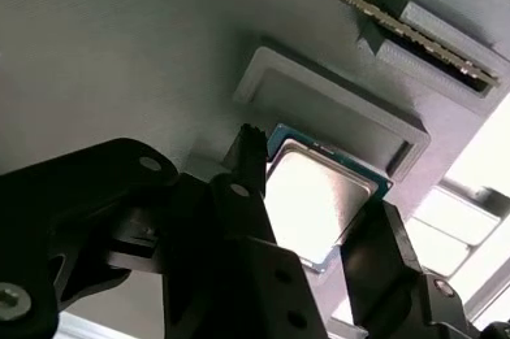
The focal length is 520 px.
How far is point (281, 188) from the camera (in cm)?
14.8
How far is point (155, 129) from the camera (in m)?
0.17
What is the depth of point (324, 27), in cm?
14.7
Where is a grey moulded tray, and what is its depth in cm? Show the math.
Location: (292, 91)
Edge pixels: (244, 71), (419, 155)
Apparent span = √((419 - 244)² + (155 - 71)²) = 194 px
Actual span ≈ 5.8 cm
Depth = focal length · actual span / apparent span = 520 · 5.8 / 194 = 15.5 cm
